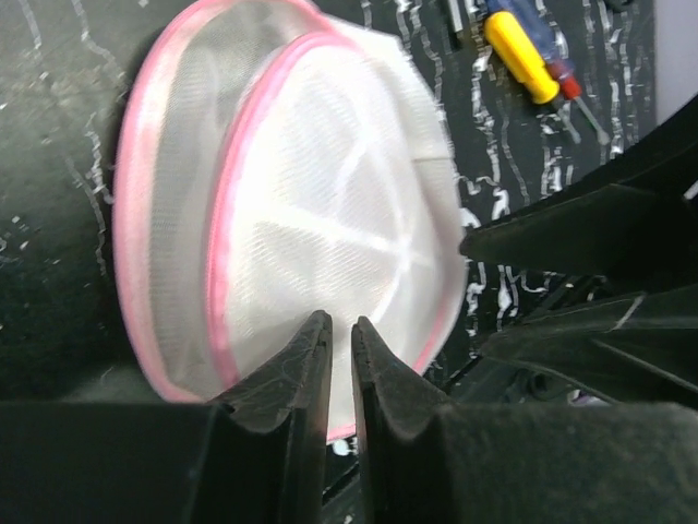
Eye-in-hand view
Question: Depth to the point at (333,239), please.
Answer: About 152 millimetres

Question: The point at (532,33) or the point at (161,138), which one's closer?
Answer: The point at (161,138)

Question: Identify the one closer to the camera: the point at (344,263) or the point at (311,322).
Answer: The point at (311,322)

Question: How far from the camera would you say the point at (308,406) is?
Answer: About 83 millimetres

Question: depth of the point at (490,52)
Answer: About 325 millimetres

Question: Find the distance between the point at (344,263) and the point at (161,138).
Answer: About 91 millimetres

